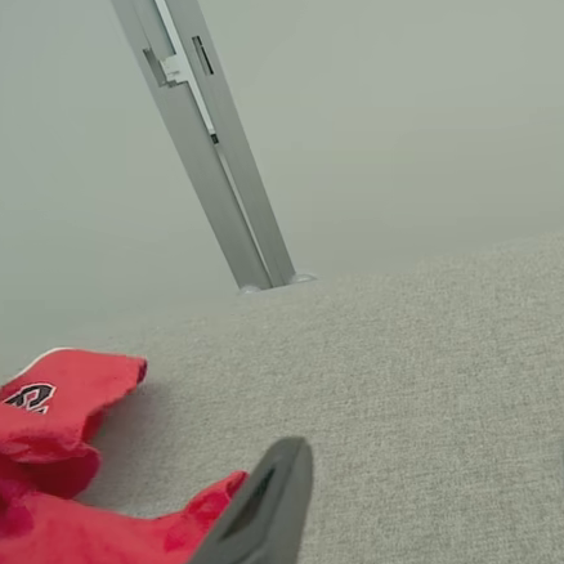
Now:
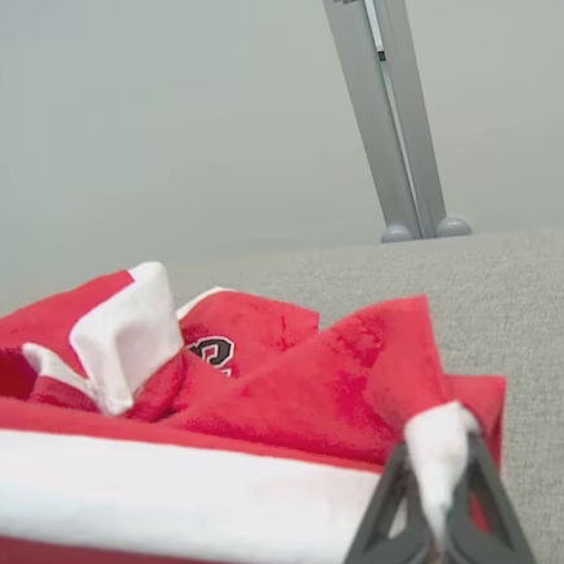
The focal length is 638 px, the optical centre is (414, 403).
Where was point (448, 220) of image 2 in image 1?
[298, 276]
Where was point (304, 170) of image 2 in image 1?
[151, 244]
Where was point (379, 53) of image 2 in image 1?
[211, 136]
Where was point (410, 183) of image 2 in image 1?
[256, 246]
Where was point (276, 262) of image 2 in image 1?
[119, 325]
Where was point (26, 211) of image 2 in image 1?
out of view
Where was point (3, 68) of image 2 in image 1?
out of view
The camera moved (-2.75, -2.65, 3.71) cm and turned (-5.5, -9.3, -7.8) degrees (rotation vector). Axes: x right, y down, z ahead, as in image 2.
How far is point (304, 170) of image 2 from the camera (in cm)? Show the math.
Match in image 1: (151, 244)
Lens distortion: small
Corrected for the turn = (151, 244) rotated by (5.5, 9.3, 7.8) degrees = (286, 160)
Disparity in x = 286 - 304 = -18 px
Pixels from centre = 286 - 414 = -128 px
Depth = (focal length * move right - pixels from centre * move ahead) / disparity = (638 * (-2.75) - (-128) * 3.71) / (-18) = (-1754.5 - (-474.88)) / (-18) = -1279.62 / (-18) = 71.1 cm
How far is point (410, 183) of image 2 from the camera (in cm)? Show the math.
Match in image 1: (256, 246)
Lens distortion: small
Corrected for the turn = (256, 246) rotated by (5.5, 9.3, 7.8) degrees = (386, 171)
Disparity in x = 386 - 410 = -24 px
Pixels from centre = 386 - 414 = -28 px
Depth = (focal length * move right - pixels from centre * move ahead) / disparity = (638 * (-2.75) - (-28) * 3.71) / (-24) = (-1754.5 - (-103.88)) / (-24) = -1650.62 / (-24) = 68.8 cm
